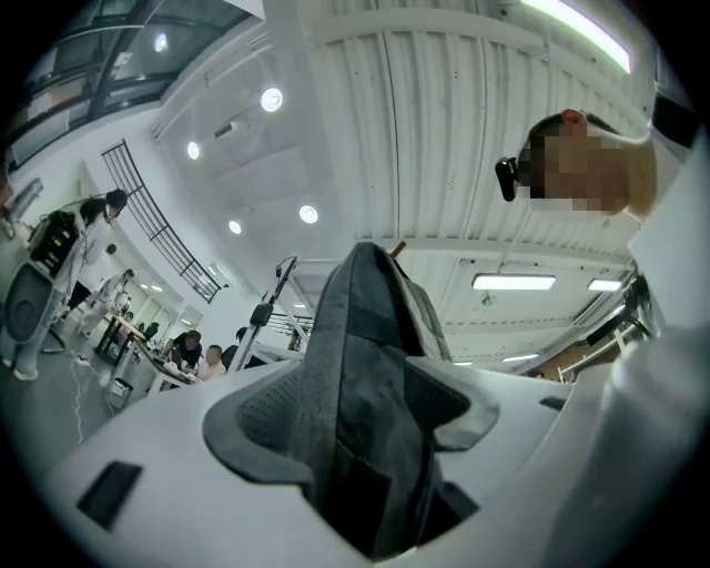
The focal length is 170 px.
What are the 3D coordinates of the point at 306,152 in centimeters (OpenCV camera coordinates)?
(-44.3, -118.8, 126.2)

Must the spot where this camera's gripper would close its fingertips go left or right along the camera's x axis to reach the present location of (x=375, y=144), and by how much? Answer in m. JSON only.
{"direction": "right", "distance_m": 0.154}

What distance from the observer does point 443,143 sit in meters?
1.02

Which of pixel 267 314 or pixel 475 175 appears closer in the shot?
pixel 267 314

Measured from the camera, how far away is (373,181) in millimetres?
1367

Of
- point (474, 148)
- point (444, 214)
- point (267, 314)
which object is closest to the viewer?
point (267, 314)

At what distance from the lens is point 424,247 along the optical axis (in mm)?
1630

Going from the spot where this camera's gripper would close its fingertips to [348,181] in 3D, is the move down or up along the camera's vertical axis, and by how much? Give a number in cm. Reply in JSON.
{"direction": "up", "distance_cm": 98.4}

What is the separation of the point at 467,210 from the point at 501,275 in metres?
0.80

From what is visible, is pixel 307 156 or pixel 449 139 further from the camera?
pixel 307 156

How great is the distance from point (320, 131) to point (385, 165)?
0.63 meters

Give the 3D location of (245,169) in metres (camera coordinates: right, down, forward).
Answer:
(-1.241, -1.291, 1.476)

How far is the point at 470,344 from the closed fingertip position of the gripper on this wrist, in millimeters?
4337

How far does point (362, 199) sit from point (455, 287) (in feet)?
5.79

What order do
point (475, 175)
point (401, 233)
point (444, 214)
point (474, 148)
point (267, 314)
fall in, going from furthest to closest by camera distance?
1. point (401, 233)
2. point (444, 214)
3. point (475, 175)
4. point (474, 148)
5. point (267, 314)

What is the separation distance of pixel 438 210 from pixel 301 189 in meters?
1.43

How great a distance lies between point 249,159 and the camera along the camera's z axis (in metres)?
1.38

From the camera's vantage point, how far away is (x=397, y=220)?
5.334 feet

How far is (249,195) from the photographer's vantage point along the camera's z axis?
1.73m

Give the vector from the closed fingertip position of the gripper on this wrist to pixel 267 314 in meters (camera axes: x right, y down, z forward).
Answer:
(-0.354, 0.071, 0.502)

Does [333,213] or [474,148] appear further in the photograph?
[333,213]

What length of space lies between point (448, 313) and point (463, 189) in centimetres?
208.7

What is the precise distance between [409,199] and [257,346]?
1626mm

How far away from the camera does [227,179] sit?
1568 mm

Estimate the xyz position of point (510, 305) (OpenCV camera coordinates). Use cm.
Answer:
(266.3, 38.8, 225.2)

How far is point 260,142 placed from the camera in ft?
4.09

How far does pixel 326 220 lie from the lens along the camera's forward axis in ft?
6.10
